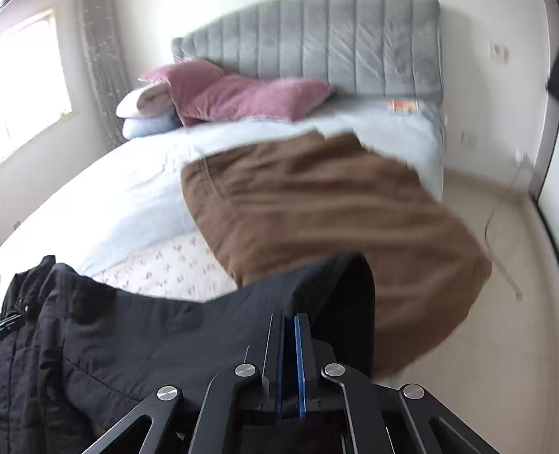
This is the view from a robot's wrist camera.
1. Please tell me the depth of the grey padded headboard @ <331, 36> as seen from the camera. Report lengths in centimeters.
100.1
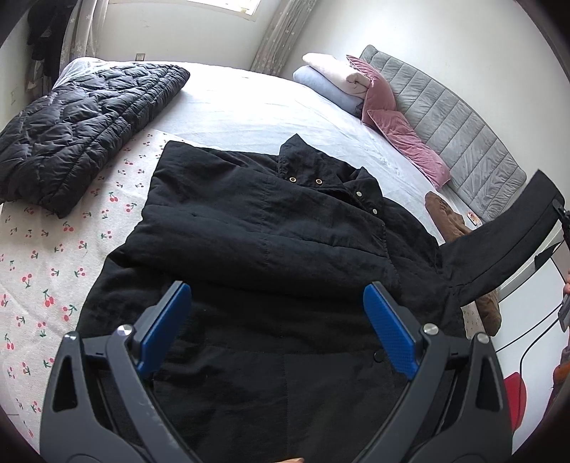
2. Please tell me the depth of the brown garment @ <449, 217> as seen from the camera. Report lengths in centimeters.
66.3
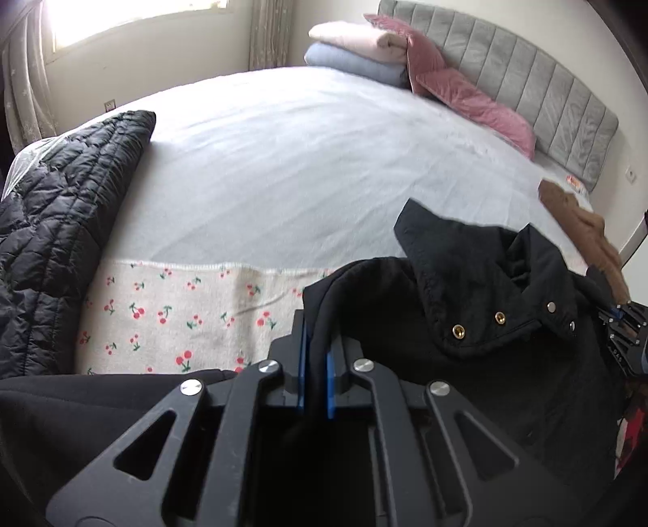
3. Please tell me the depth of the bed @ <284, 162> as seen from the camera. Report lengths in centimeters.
35.0
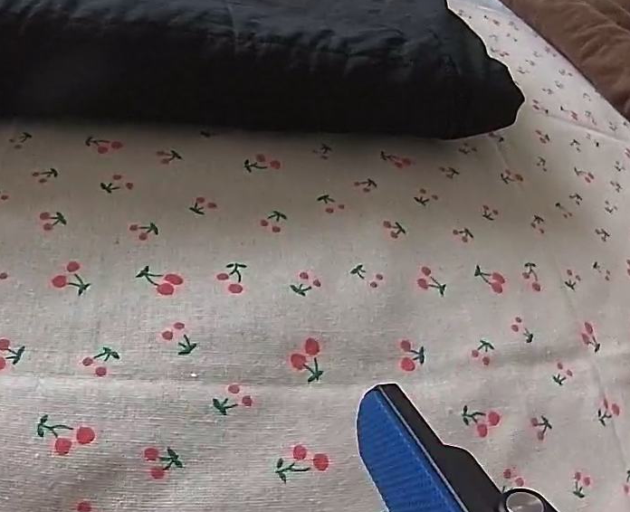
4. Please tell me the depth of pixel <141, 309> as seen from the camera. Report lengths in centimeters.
21.3
